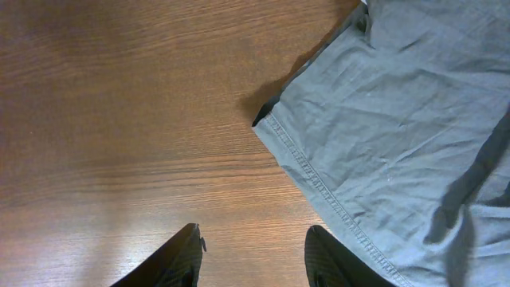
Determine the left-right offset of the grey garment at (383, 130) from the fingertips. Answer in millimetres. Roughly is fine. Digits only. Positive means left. -148
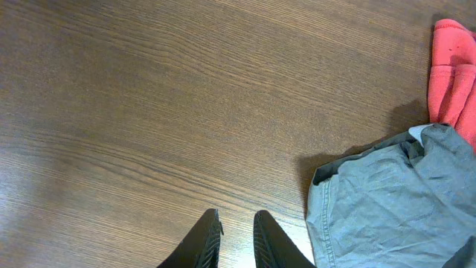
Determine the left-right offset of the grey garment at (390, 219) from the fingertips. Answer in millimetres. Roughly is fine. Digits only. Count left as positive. -231
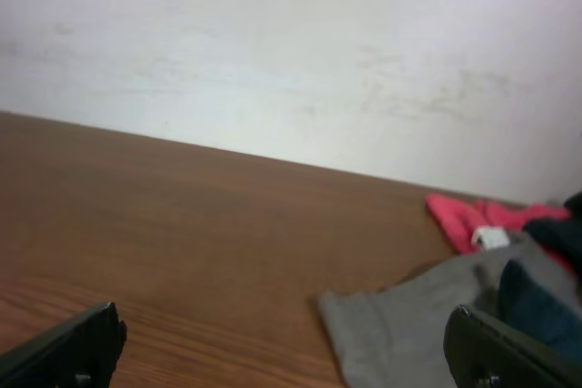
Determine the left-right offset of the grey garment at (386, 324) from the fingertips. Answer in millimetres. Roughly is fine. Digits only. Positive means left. -92
